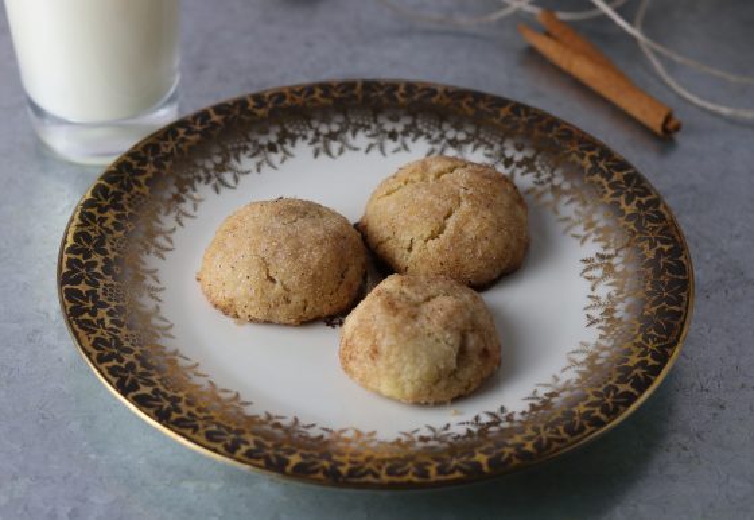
i need the depth for the cinnamon stick at 601,76
Give it in cm.
=> About 64.4 cm
How wide is the snickerdoodle cookie at 283,263 where the fingers would close on it (cm)?
=> About 5.0 cm
What would you say the width of the cinnamon stick at 601,76 is (cm)?
=> About 1.2 cm
Need the decorative plate at 295,377's length. Give it in cm.
=> About 19.2 cm
Where along the depth axis is the decorative plate at 295,377, counting from the camera (cm)?
=> About 48.4 cm
